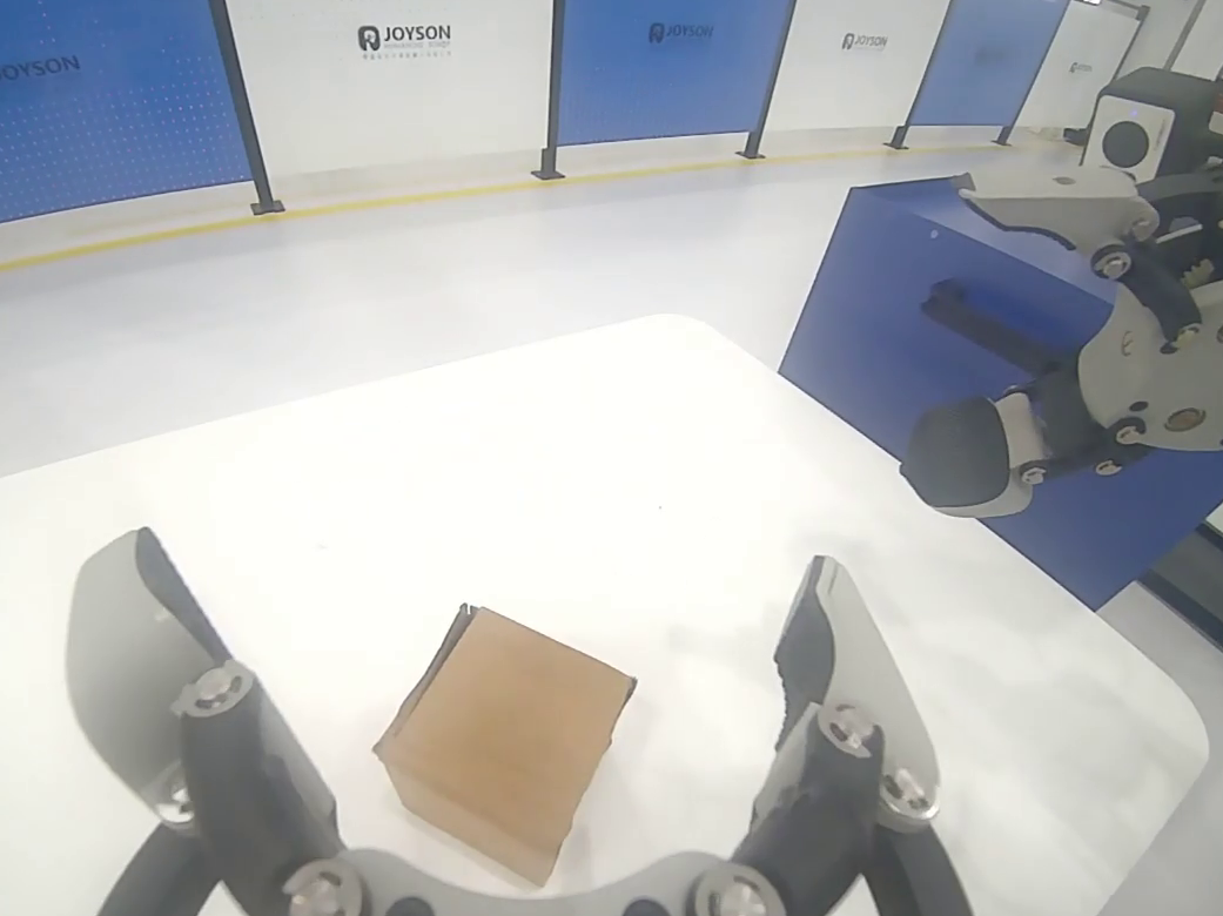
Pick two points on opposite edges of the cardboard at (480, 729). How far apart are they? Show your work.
Actual size: about 8.3 cm
Opposite edges: (410, 694), (588, 783)
Size in the image = sqrt((588 - 410)^2 + (783 - 694)^2) = 199 px
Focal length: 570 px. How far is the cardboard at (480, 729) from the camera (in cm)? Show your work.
Distance from the camera = focal length * actual size / size in the image = 570 * 8.3 / 199 = 23.8 cm
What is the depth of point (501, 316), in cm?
203.9
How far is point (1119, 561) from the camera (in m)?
0.426
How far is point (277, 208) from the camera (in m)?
2.554
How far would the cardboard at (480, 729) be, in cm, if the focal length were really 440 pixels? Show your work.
Distance from the camera = focal length * actual size / size in the image = 440 * 8.3 / 199 = 18.4 cm
